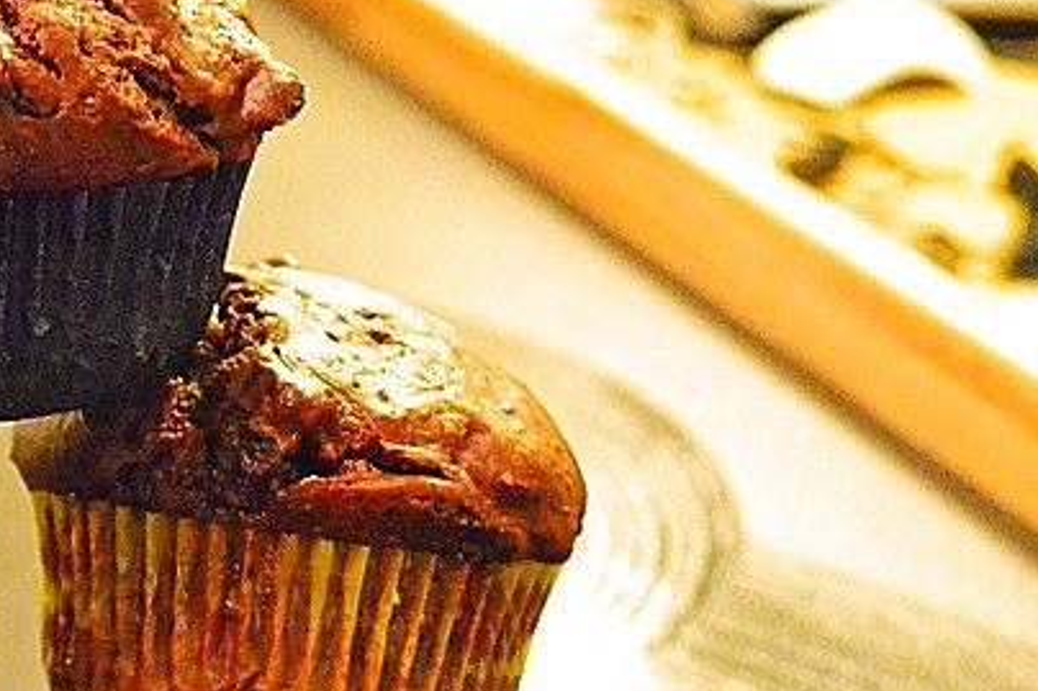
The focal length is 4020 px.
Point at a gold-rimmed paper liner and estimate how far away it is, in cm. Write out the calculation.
Pixel: (283, 640)
Endpoints: (42, 599), (515, 676)
Apparent size = √((515 − 42)² + (676 − 599)²) = 479 px
Physical size ≈ 6.1 cm
Distance from the camera = focal length × physical size / apparent size = 4020 × 6.1 / 479 = 51.2 cm
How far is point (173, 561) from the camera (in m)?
0.508
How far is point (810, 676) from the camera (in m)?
0.669
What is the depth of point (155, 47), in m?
0.471
